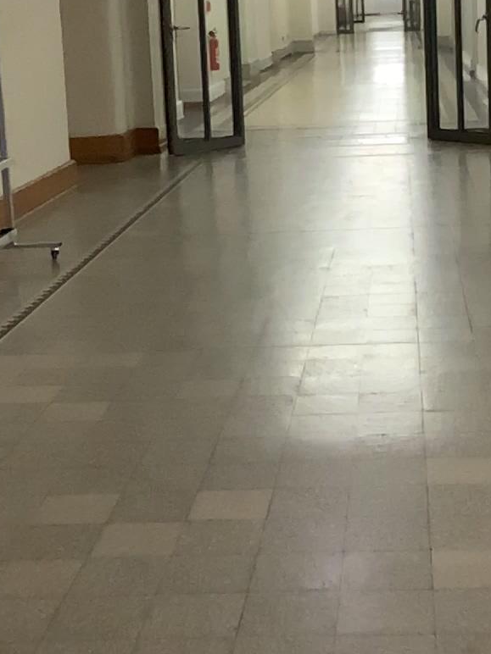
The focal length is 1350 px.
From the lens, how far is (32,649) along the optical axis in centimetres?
281

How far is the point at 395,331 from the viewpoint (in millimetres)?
4945

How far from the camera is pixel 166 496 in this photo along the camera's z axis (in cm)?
357

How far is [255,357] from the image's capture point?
15.6 feet

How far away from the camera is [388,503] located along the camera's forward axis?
3440mm
